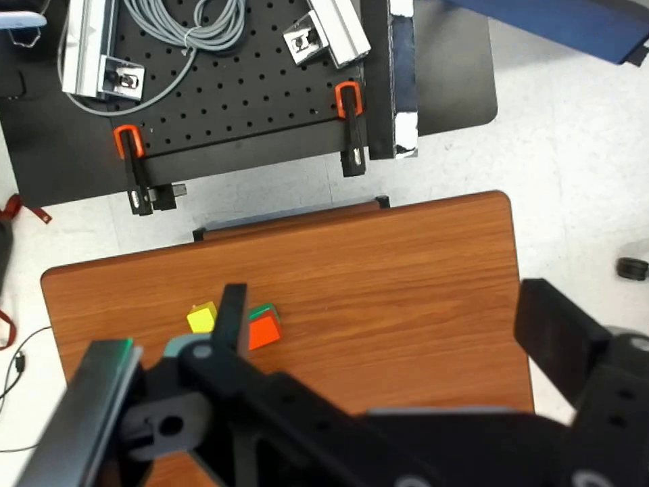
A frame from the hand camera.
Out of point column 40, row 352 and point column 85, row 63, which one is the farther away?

Point column 40, row 352.

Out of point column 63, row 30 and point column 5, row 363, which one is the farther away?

Point column 5, row 363.

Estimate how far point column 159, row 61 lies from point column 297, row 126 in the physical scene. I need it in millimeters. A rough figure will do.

176 millimeters.

